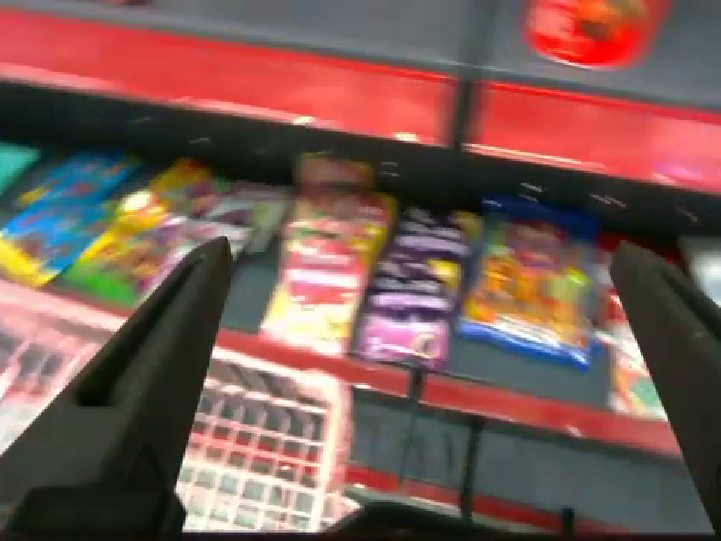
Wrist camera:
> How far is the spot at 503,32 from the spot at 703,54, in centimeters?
11.6 centimeters
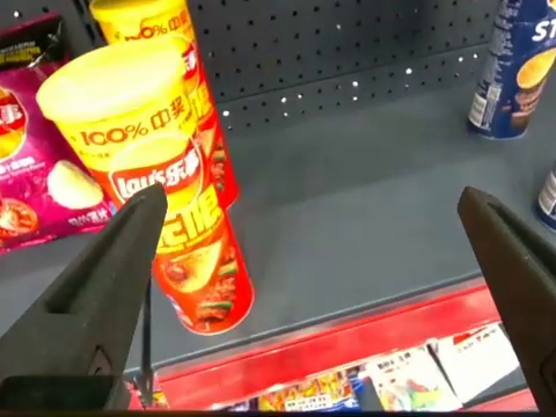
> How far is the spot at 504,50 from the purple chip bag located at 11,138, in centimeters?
47.8 centimeters
